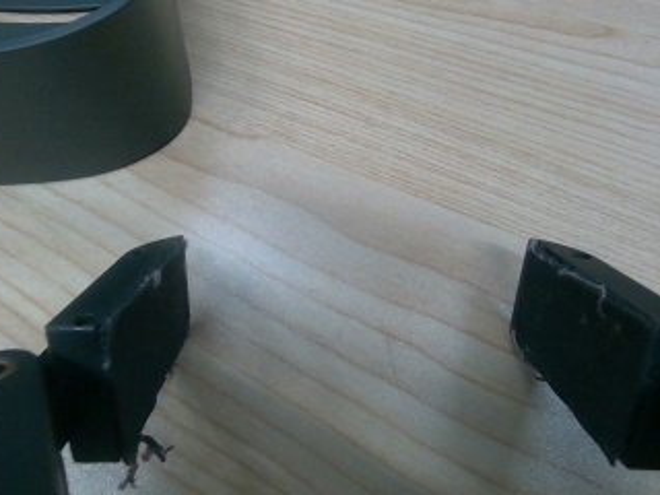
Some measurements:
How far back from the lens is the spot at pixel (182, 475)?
roughly 108 mm
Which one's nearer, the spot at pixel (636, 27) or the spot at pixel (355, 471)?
the spot at pixel (355, 471)
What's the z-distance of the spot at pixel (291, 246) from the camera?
roughly 138 mm
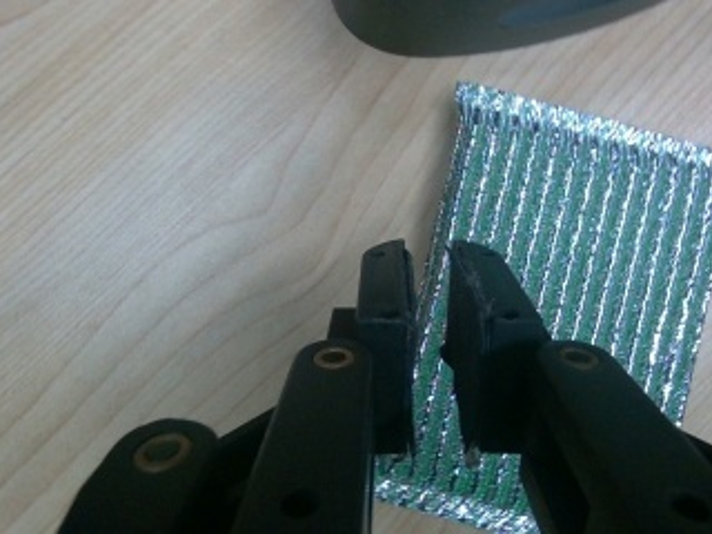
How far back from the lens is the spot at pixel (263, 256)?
roughly 158 mm
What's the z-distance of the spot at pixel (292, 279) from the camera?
roughly 157 mm
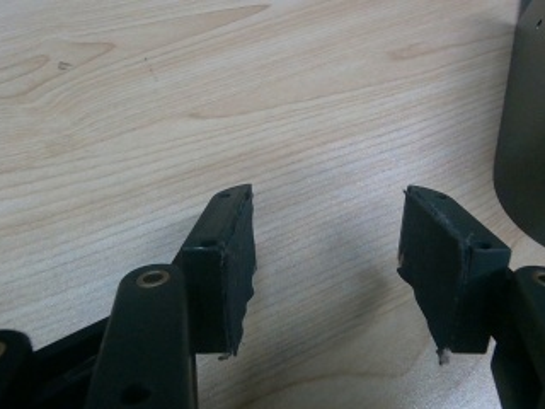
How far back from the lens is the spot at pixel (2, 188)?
roughly 125 mm
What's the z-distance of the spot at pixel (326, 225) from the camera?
roughly 120 mm
